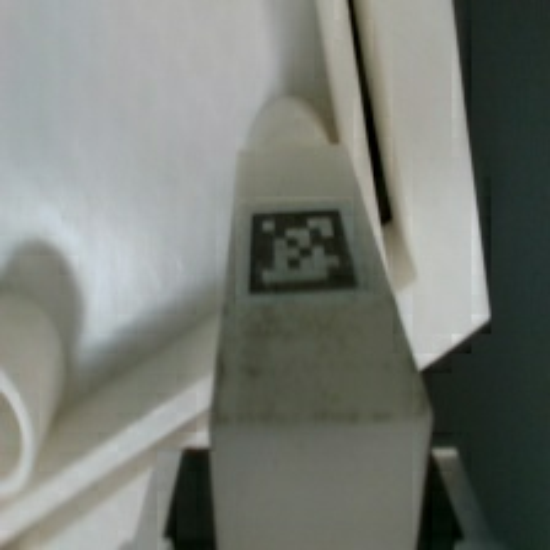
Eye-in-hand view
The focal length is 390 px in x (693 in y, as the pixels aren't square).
Estimate how far from the lens the spot at (182, 236) is. Answer: ~5.7 inches.
Estimate how far from the lens the white panel at (123, 173) is. Answer: ~5.5 inches.
Estimate how far from the lens the spot at (47, 394) is. Answer: ~5.6 inches.
Estimate how far from the lens the spot at (529, 335) is. Answer: ~6.4 inches.
Estimate how far from the lens the spot at (381, 217) is. Answer: ~5.1 inches.
Estimate how far from the lens the spot at (286, 89) is. Answer: ~5.2 inches.
Distance from the spot at (128, 460) to the white panel at (123, 173)? Answer: ~2.3 inches.
The spot at (128, 460) is how far from the camera? Answer: ~5.5 inches.
